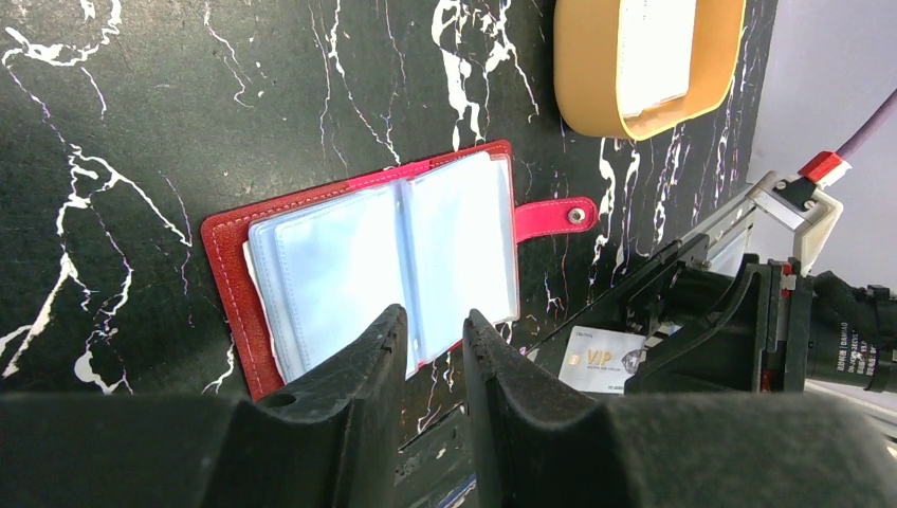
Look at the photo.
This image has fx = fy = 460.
Question: Would a person facing the camera need to reach to their right to get the pale credit card at (602, 357)?
Answer: No.

Question: Of the right or left border of the picture, which does the pale credit card at (602, 357) sit away from?
Answer: Left.

